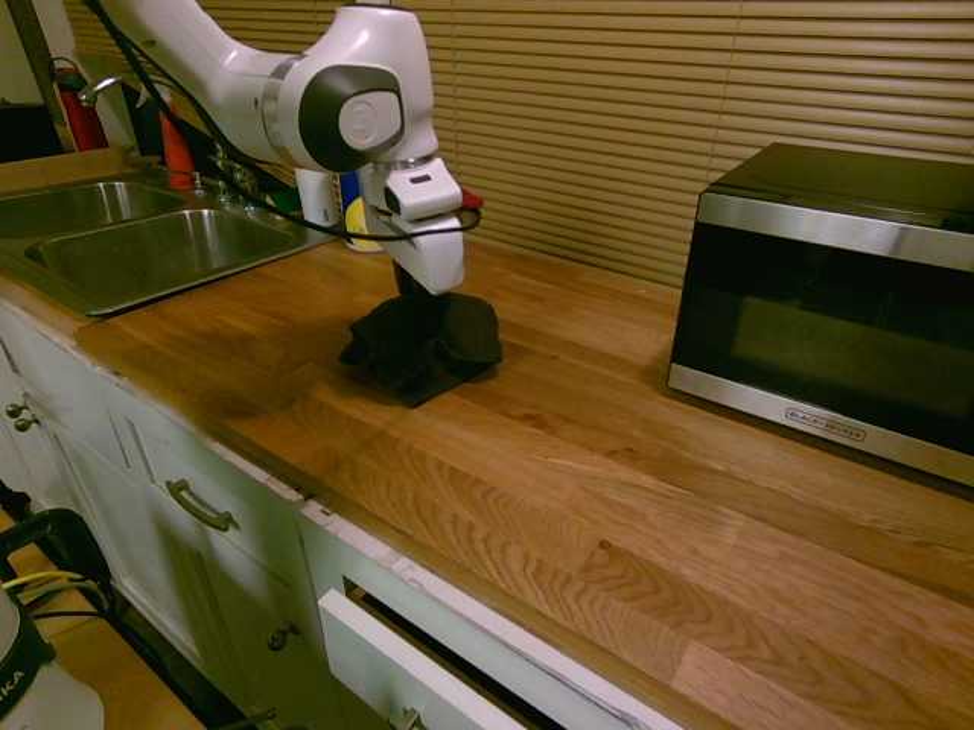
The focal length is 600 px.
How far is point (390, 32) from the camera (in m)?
0.53
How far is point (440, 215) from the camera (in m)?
0.59
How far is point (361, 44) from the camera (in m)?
0.51
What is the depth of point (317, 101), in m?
0.48
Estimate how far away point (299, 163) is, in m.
0.53
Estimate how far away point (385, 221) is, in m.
0.68
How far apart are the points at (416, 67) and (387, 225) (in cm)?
17.2
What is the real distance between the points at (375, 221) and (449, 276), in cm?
15.9
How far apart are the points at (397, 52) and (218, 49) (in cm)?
15.3
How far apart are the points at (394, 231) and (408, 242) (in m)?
0.04
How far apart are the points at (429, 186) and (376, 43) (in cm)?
12.8
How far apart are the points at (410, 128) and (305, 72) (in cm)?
11.8
